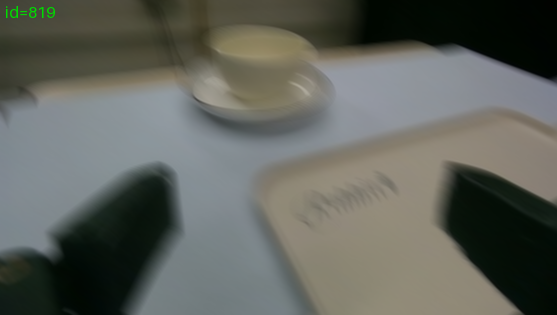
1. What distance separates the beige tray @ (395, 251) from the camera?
21.6 centimeters
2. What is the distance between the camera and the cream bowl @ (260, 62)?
29.7 centimeters
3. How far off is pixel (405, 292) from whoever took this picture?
19.2 centimeters
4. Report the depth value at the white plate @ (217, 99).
36.4 centimeters
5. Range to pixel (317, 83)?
38.1 centimeters
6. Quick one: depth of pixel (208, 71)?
39.5 centimeters
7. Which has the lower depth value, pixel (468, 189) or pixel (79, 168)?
Pixel (468, 189)
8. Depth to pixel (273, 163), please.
28.7 centimeters
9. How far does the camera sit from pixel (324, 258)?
20.7 centimeters
